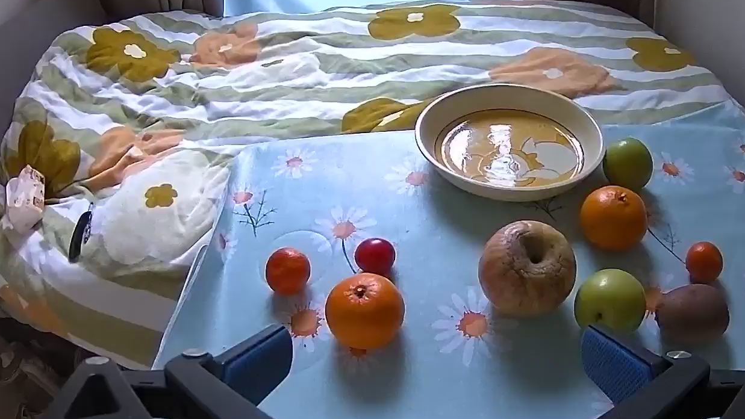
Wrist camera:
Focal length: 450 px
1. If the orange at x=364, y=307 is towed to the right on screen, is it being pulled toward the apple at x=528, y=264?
Yes.
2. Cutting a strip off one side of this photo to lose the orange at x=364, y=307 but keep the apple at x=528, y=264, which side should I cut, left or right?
Left.
